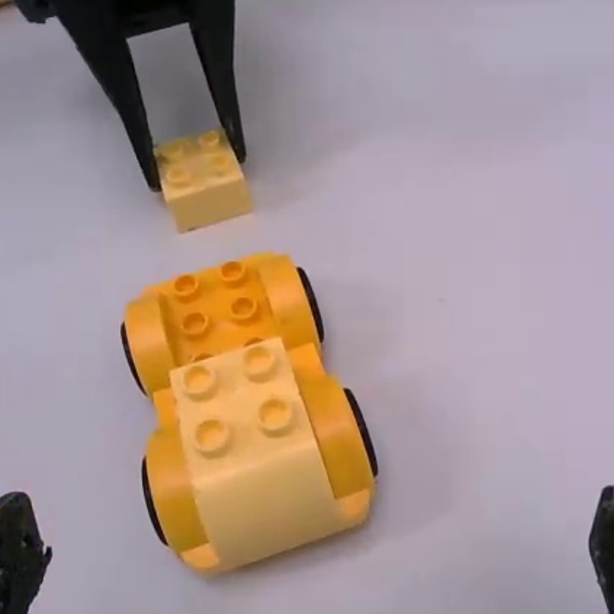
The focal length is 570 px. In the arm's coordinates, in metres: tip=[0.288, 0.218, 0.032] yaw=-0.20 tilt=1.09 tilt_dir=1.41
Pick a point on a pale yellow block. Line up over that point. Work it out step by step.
Pale yellow block: pixel (260, 460)
Going straight down, the gripper lands at: (338, 600)
Error right in the picture ~ -0.016 m
Error up in the picture ~ 0.024 m
Picture right, in the arm's axes = (cos(yaw), sin(yaw)) = (cos(-0.20), sin(-0.20)) = (0.980, -0.199)
Picture up, in the arm's axes = (-sin(yaw), cos(yaw)) = (0.199, 0.980)
Move = error right * picture right + error up * picture up = -0.016 * (0.980, -0.199) + 0.024 * (0.199, 0.980) = (-0.011, 0.027) m
Goal = tip + move = (0.288, 0.218) + (-0.011, 0.027) = (0.277, 0.245) m
Length of the move = sqrt((-0.011)**2 + 0.027**2) = 0.029 m
Already lined up (within 0.02 m)? 0.029 >= 0.02, so no
